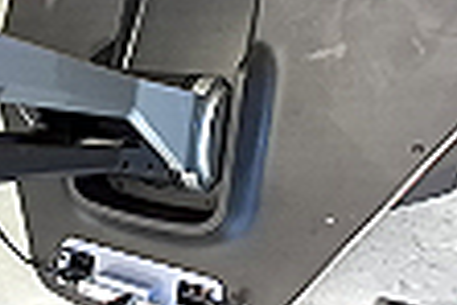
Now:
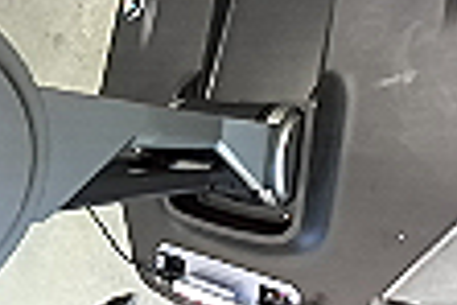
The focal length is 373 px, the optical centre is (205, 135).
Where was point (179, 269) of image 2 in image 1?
[85, 268]
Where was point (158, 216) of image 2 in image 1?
[63, 205]
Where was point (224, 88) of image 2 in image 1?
[142, 59]
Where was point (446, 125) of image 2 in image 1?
[376, 102]
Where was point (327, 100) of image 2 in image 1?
[256, 74]
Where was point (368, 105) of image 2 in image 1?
[298, 79]
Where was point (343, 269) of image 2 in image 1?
[270, 258]
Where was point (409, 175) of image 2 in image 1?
[339, 154]
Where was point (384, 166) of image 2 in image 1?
[314, 145]
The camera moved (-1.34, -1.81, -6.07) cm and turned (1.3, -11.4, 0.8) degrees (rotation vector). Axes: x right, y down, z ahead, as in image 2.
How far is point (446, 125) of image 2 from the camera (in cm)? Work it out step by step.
Same point in image 1: (376, 102)
Lens distortion: small
Corrected for the turn = (376, 102) rotated by (-1.3, 11.4, -0.8) degrees = (475, 104)
Shift in x = 475 - 446 = 29 px
Pixels from centre = 475 - 205 = 270 px
Depth = (focal length * move right - pixels from centre * move ahead) / shift = (373 * (-1.34) - 270 * (-6.07)) / 29 = (-499.82 - (-1638.9)) / 29 = 1139.08 / 29 = 39.3 cm
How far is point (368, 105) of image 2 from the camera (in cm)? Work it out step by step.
Same point in image 1: (298, 79)
Lens distortion: small
Corrected for the turn = (298, 79) rotated by (-1.3, 11.4, -0.8) degrees = (381, 82)
Shift in y = 82 - 105 = -23 px
Pixels from centre = 82 - 135 = -53 px
Depth = (focal length * move down - pixels from centre * move ahead) / shift = (373 * (-1.81) - (-53) * (-6.07)) / (-23) = (-675.13 - 321.71) / (-23) = -996.84 / (-23) = 43.3 cm
